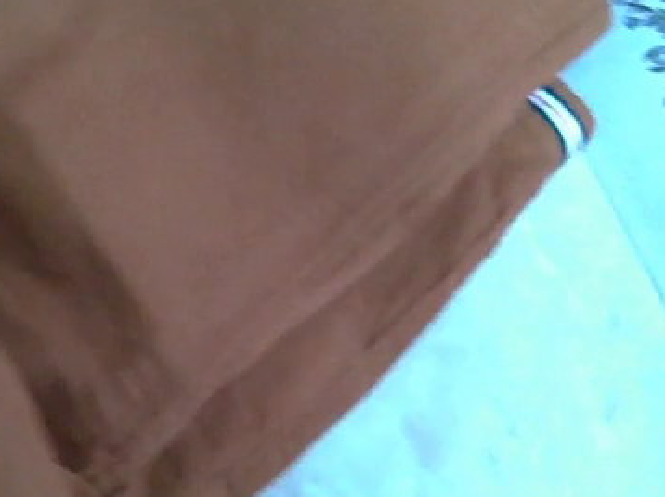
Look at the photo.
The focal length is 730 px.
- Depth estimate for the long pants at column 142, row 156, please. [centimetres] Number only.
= 21.5
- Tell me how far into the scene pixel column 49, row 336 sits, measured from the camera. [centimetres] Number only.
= 19.3
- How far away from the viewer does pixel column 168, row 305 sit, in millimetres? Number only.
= 214
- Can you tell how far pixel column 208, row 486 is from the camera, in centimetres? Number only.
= 22.2
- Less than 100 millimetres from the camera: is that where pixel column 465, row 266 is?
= nope
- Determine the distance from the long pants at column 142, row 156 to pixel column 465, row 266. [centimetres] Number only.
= 14.9
